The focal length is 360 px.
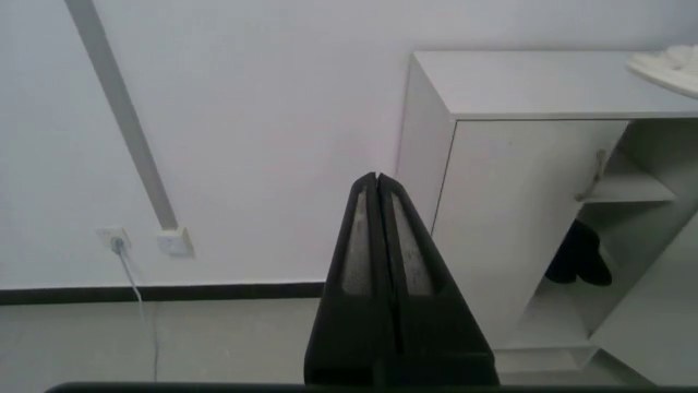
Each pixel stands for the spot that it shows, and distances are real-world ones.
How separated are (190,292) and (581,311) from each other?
108.9 cm

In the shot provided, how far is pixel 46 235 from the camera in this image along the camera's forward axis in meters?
0.912

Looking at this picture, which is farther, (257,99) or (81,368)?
(81,368)

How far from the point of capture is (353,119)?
2.445 feet

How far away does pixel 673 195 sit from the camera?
0.669 meters

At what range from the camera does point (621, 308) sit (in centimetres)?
79.1

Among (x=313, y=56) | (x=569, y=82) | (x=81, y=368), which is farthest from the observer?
(x=81, y=368)

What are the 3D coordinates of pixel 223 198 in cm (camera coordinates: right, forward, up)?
(-29.8, 85.6, 0.7)

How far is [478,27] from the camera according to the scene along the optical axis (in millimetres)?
649

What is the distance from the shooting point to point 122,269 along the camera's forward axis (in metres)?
1.004

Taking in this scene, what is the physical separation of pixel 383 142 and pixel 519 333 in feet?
1.970

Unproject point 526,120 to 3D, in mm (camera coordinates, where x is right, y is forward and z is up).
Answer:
(228, 455, 103)

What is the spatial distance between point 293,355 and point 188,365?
0.288 meters

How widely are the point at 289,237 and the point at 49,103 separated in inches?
22.64

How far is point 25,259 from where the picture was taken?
967mm

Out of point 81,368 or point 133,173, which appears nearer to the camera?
point 133,173

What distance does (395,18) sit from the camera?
630 millimetres
